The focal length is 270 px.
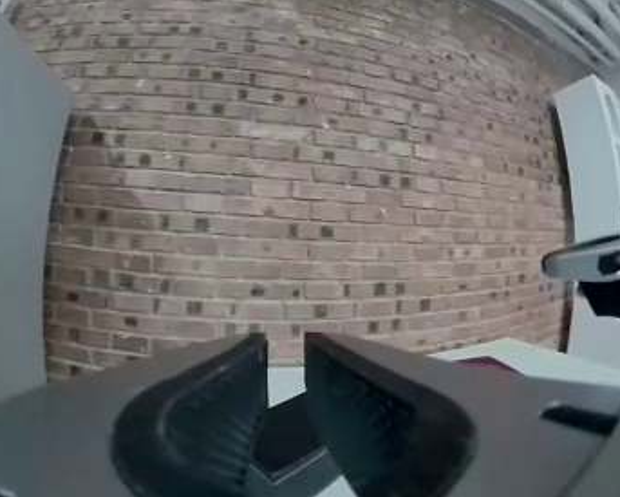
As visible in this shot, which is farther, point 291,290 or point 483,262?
point 483,262

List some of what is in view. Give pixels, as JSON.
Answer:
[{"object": "box", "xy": [282, 443]}]

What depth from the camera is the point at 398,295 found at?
0.891 m

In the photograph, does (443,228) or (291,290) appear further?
(443,228)

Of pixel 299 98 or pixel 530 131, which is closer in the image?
pixel 299 98

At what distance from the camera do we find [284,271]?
791mm

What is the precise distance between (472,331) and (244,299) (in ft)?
2.799

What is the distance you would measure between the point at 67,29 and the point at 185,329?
1.135m

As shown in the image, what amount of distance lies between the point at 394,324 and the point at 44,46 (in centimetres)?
158.6

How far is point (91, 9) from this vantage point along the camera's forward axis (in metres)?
0.561

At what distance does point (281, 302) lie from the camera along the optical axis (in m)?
0.792

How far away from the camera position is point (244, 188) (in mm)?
751

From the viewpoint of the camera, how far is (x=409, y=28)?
890 mm

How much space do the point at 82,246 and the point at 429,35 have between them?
1.535 metres

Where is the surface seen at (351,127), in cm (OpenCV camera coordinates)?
(14.3, -39.3, 83.1)

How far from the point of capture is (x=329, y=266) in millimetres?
825

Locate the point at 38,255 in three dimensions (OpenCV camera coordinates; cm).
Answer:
(-69.8, 5.3, 51.9)

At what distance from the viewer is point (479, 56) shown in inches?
39.22
